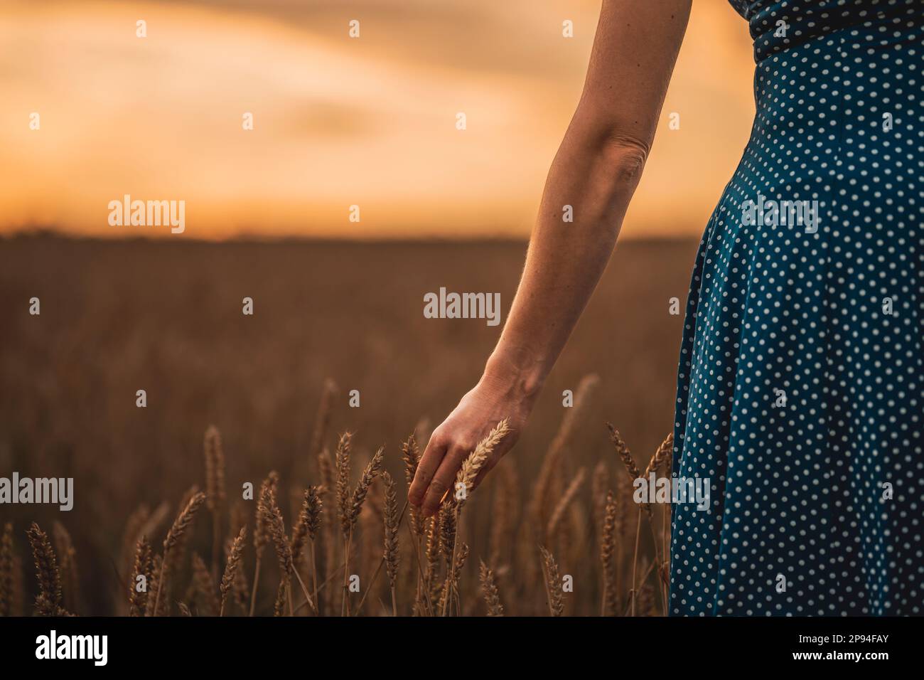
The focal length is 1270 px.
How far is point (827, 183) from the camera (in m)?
0.829
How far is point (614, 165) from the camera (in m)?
0.874
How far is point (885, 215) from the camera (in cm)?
81.9
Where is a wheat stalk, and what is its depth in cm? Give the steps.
Location: (213, 489)
Endpoints: (213, 427), (215, 576)
Size in the image = sqrt((215 - 213)**2 + (576 - 427)**2) = 149 px
Physical size ~ 16.0 cm
Distance = focal length * physical size / size in the image = 1270 * 16.0 / 149 = 136.4 cm
